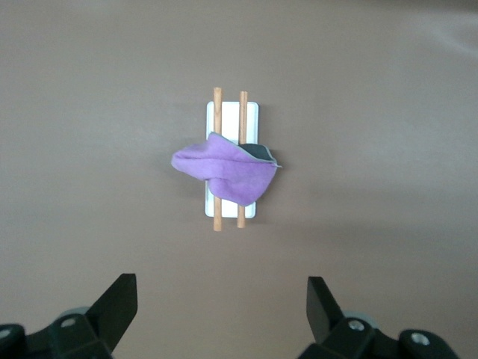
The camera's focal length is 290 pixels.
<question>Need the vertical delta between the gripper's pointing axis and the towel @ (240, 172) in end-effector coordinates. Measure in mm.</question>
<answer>up by 51</answer>
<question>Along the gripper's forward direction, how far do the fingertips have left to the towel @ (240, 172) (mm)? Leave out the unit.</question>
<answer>336</answer>
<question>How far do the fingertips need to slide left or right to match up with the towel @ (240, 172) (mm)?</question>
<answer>right by 8</answer>
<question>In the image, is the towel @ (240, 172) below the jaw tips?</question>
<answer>no</answer>
